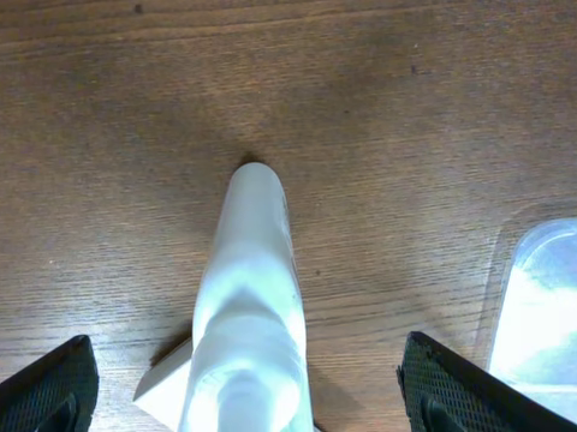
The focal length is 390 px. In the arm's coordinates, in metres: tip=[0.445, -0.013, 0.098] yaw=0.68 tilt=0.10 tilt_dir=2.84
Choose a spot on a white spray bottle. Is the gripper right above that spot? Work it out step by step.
White spray bottle: at (247, 384)
Going straight down, the gripper lands at: (249, 354)
Error right in the picture ≈ 0.001 m
Error up in the picture ≈ 0.006 m, after correcting for the viewing angle (in raw pixels, the point is below the landing spot)
Picture right, in the arm's axes = (cos(yaw), sin(yaw)) = (cos(0.68), sin(0.68)) = (0.778, 0.629)
Picture up, in the arm's axes = (-sin(yaw), cos(yaw)) = (-0.629, 0.778)
Move = error right · picture right + error up · picture up = 0.001 · (0.778, 0.629) + 0.006 · (-0.629, 0.778) = (-0.003, 0.005) m
Goal = tip + move = (0.445, -0.013) + (-0.003, 0.005) = (0.442, -0.008) m
Distance to move = √((-0.003)² + 0.005²) = 0.006 m
Lined up (within 0.02 m)? 0.006 < 0.02, so yes
